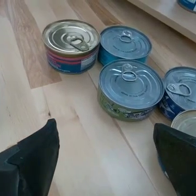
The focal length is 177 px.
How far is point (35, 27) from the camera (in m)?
0.34
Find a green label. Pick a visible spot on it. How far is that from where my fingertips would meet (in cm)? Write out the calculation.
Where the fingertips would meet: at (110, 129), depth ≈ 10.9 cm
Green label: at (120, 112), depth ≈ 21.5 cm
Ahead = object depth - fingertip depth = 21.5 - 10.9 = 10.6 cm
Right of the fingertips ≈ 2.3 cm
Down from the fingertips ≈ -0.3 cm
Distance = √(ahead² + right² + down²) = √(10.6² + 2.3² + (-0.3)²) = 10.9 cm
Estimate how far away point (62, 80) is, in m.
0.26
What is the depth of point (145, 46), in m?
0.28
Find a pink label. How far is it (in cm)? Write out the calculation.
Location: (70, 62)
Edges: (49, 62), (95, 61)
Size in pixels = √((95 - 49)² + (62 - 61)²) = 46 px
True size ≈ 6.9 cm
Depth = focal length × true size / size in pixels = 177 × 6.9 / 46 = 26.6 cm
